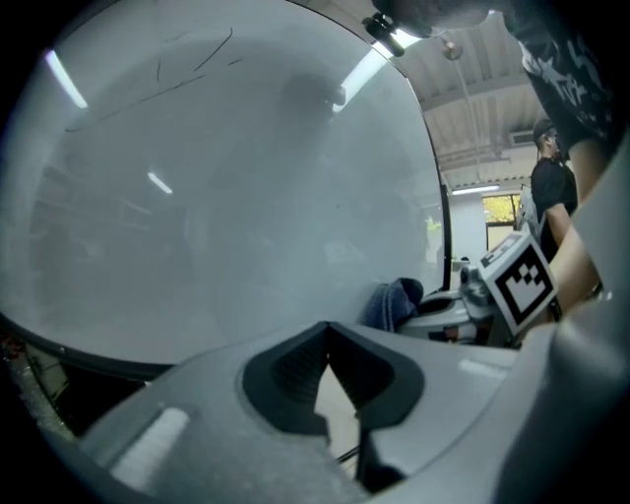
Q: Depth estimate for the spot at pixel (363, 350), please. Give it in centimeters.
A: 7.1cm.
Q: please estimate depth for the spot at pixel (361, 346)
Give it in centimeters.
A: 7.3cm.
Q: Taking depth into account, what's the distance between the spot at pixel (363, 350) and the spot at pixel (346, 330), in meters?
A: 0.025m.
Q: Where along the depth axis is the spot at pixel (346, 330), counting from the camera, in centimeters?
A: 9.6cm.
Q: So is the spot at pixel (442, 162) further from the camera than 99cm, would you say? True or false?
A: True.
